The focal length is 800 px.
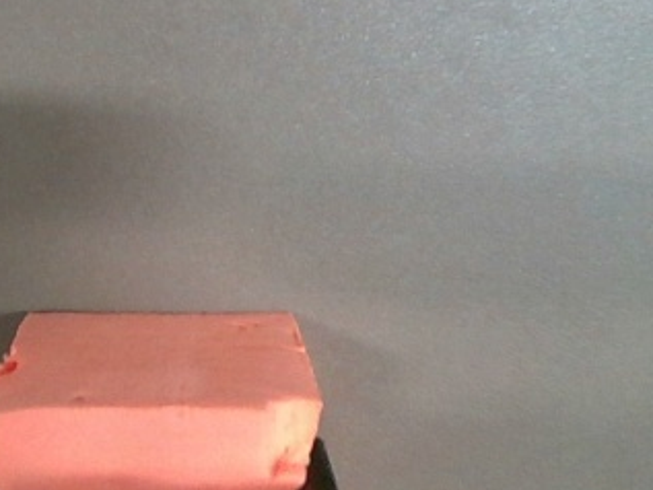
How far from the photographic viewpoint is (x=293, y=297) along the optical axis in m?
0.192

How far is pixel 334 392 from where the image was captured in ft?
0.653

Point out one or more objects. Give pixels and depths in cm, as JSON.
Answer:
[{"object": "salmon-pink foam cube", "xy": [151, 445], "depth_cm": 13.1}]

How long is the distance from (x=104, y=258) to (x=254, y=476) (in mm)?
72

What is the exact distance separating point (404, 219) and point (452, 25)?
45 mm

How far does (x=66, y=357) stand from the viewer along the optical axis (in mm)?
153

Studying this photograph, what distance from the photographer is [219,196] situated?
183 millimetres

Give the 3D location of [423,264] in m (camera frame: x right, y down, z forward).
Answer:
(0.022, 0.004, 0.194)

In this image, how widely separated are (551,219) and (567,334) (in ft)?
0.095

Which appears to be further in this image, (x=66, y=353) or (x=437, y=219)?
(x=437, y=219)

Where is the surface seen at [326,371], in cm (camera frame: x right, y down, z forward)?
(-0.1, 3.0, 19.8)

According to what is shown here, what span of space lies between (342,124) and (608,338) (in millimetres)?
83

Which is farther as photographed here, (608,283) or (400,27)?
(608,283)

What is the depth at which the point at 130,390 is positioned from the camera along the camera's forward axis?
5.43 inches

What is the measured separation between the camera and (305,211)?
7.36 inches

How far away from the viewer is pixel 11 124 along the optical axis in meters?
0.173

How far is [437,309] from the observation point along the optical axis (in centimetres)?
19.7

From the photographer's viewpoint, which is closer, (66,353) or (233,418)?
(233,418)
